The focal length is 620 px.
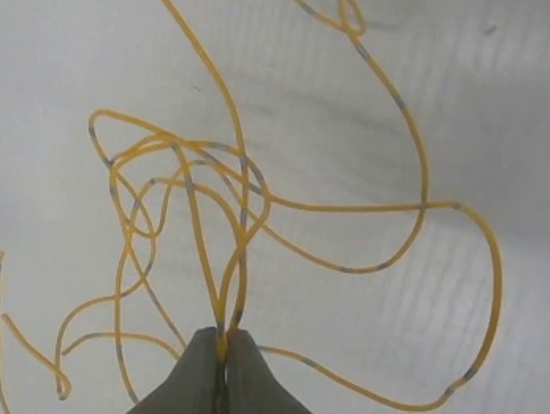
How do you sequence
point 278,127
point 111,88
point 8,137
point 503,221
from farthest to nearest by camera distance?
point 8,137
point 111,88
point 278,127
point 503,221

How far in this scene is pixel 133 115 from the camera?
249 millimetres

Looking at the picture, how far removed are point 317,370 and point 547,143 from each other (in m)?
0.115

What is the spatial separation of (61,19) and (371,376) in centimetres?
18.7

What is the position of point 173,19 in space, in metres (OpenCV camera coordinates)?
(-0.038, -0.069, 0.236)

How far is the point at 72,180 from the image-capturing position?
26.7 cm

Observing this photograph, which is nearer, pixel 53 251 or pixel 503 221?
pixel 503 221

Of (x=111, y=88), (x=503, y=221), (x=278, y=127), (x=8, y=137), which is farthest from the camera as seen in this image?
(x=8, y=137)

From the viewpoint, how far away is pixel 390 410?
235 mm

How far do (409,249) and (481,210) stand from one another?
0.088 feet

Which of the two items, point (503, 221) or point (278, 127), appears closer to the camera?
point (503, 221)

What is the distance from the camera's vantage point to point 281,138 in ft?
0.751

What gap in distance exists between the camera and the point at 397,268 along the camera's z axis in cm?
22.3

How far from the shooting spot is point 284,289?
24.0cm

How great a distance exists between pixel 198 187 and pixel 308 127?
0.050 m

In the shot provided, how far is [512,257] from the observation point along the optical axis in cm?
20.8

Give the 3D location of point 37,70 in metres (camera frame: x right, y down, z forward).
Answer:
(-0.100, -0.058, 0.262)

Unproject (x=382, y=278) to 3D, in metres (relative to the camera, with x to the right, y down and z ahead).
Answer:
(0.039, 0.025, 0.225)

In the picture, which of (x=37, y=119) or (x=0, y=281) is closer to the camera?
(x=37, y=119)

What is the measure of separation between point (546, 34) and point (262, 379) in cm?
14.3

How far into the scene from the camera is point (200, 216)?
247mm

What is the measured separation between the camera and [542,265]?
8.09 inches

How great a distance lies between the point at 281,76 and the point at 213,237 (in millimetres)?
67
